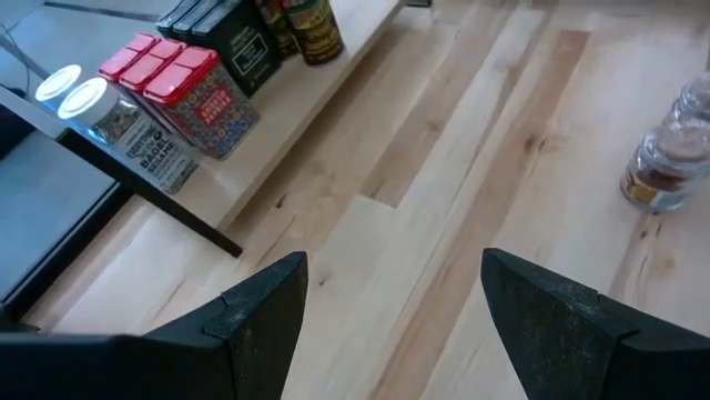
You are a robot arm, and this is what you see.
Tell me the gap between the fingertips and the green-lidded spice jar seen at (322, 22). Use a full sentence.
From the end effector fingertips to the green-lidded spice jar seen at (322, 22) it is 323 millimetres.
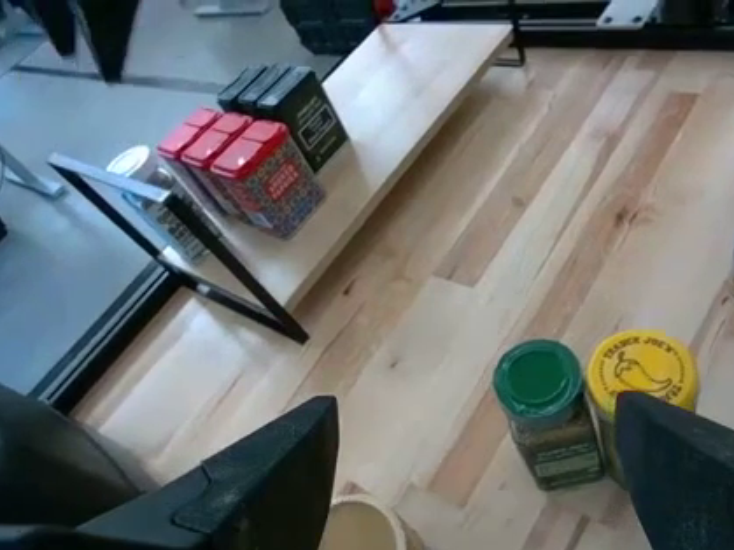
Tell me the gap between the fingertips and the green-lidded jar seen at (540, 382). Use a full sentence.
From the end effector fingertips to the green-lidded jar seen at (540, 382) it is 177 millimetres.
